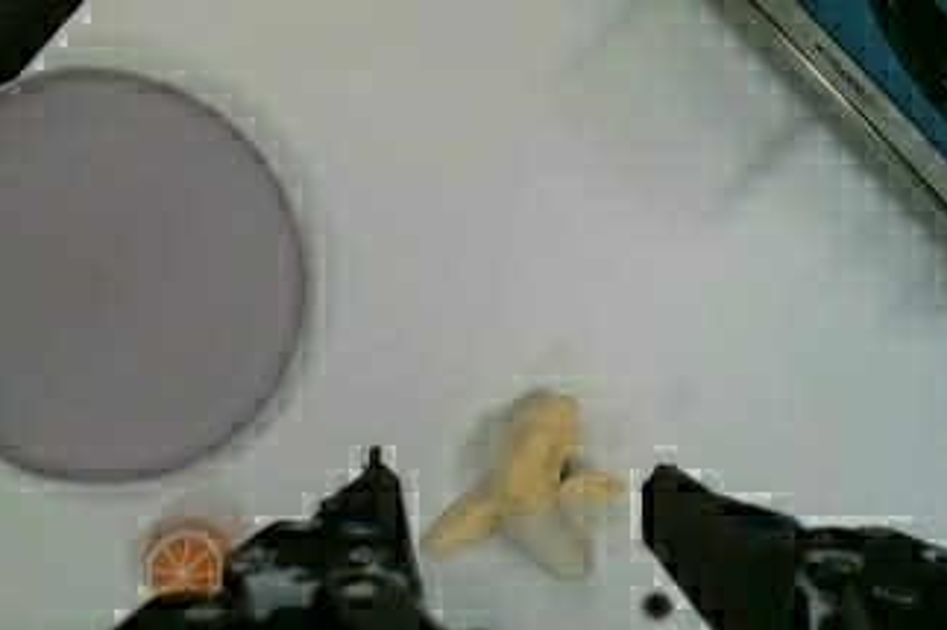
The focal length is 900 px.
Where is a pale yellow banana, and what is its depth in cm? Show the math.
Position in the image: (520, 484)
Edge pixels: (493, 471), (587, 546)
Size in the image = √((587 − 493)² + (546 − 471)²) = 120 px
Real size ≈ 7.6 cm
Depth = focal length × real size / size in the image = 900 × 7.6 / 120 = 57.0 cm
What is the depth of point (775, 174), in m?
0.58
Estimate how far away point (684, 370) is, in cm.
57.4
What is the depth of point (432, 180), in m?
0.57
